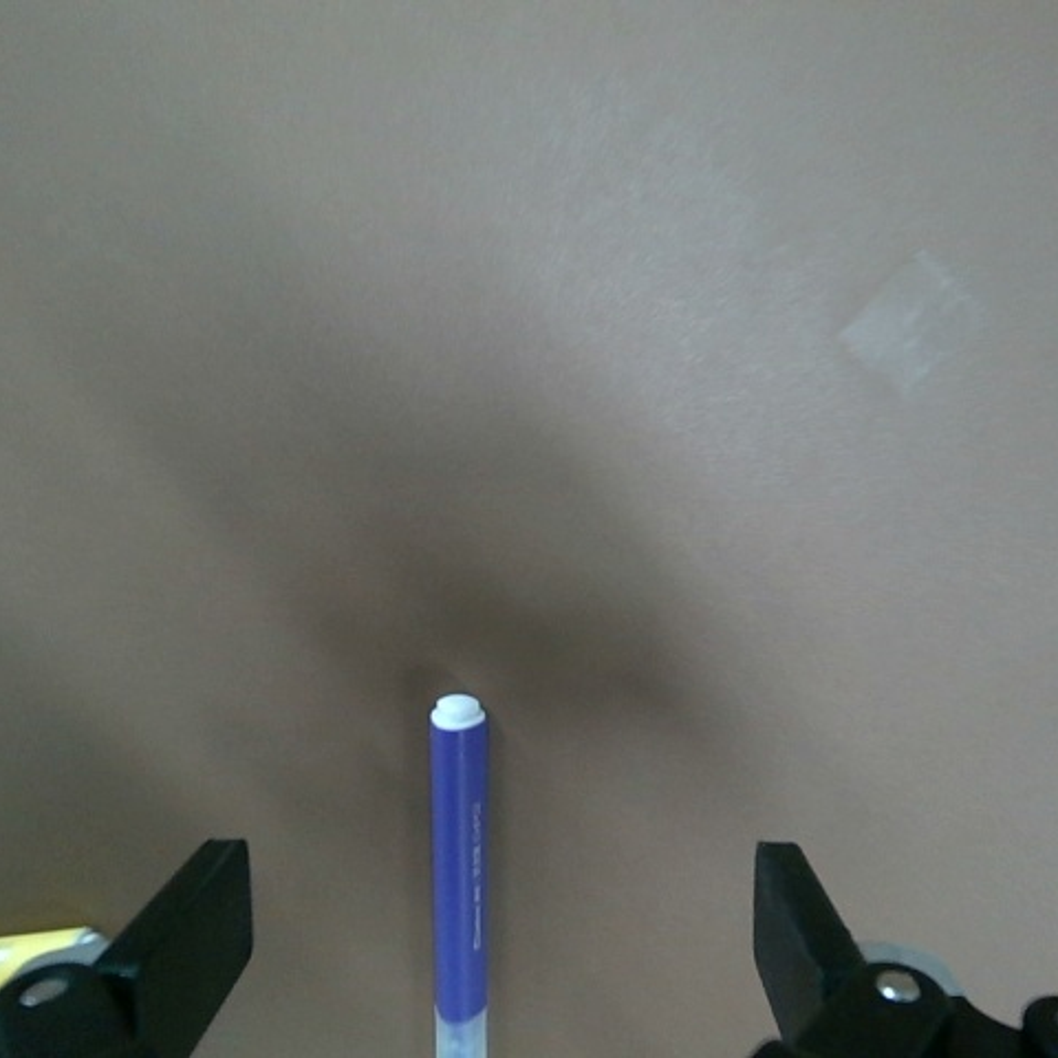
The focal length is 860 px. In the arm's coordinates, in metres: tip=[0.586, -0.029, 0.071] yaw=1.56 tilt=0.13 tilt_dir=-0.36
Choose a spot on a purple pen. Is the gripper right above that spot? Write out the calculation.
Purple pen: pixel (455, 721)
Where the gripper would land: (533, 701)
Error right in the picture ≈ -0.022 m
Error up in the picture ≈ -0.003 m
Picture right, in the arm's axes = (cos(yaw), sin(yaw)) = (cos(1.56), sin(1.56)) = (0.011, 1.000)
Picture up, in the arm's axes = (-sin(yaw), cos(yaw)) = (-1.000, 0.011)
Move = error right × picture right + error up × picture up = -0.022 × (0.011, 1.000) + (-0.003) × (-1.000, 0.011) = (0.003, -0.022) m
Target = tip + move = (0.586, -0.029) + (0.003, -0.022) = (0.589, -0.051) m
Length of the move = √(0.003² + (-0.022)²) = 0.022 m
Lined up (within 0.02 m)? 0.022 ≥ 0.02, so no
